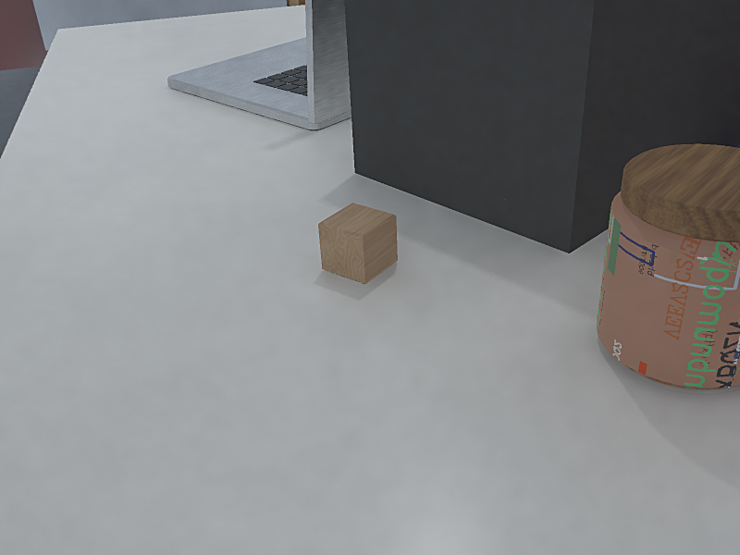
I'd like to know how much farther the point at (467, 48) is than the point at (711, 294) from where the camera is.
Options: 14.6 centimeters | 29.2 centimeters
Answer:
14.6 centimeters
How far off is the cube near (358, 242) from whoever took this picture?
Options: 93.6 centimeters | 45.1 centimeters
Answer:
45.1 centimeters
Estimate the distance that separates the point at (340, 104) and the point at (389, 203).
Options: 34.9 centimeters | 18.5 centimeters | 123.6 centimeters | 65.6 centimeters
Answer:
18.5 centimeters
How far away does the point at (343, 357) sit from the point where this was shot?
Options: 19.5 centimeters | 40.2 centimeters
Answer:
40.2 centimeters
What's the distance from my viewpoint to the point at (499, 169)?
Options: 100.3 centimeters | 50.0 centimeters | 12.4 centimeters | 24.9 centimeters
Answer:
50.0 centimeters
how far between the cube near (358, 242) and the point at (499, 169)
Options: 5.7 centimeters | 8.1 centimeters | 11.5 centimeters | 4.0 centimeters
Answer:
11.5 centimeters
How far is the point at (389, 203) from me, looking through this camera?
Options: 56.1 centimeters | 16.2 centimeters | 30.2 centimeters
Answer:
56.1 centimeters
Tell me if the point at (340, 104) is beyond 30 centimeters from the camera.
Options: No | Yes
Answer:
Yes
